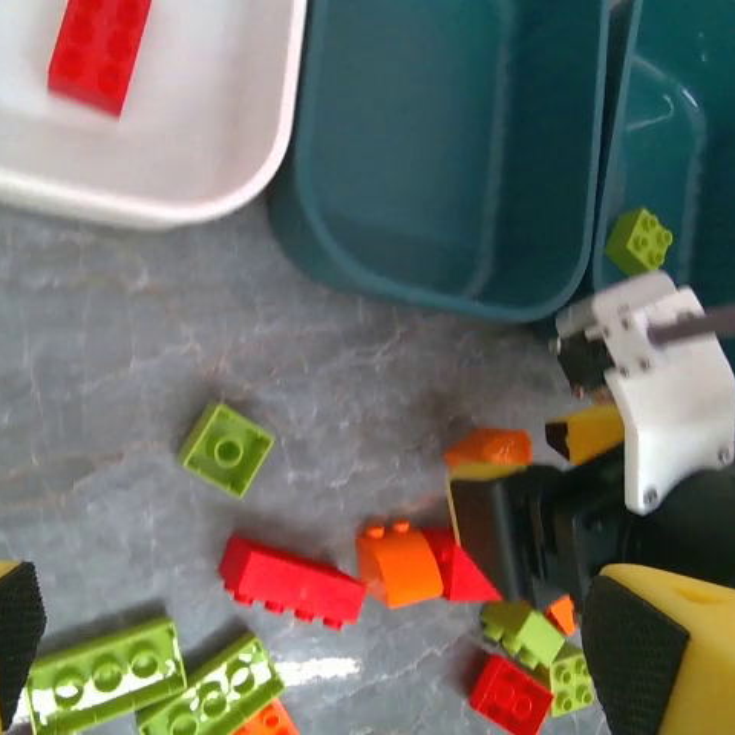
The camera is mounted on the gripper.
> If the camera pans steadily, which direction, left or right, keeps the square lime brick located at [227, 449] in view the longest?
Left
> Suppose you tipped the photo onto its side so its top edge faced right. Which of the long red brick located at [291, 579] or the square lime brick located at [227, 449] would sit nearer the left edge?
The long red brick
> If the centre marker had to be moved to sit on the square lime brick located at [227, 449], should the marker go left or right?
Left
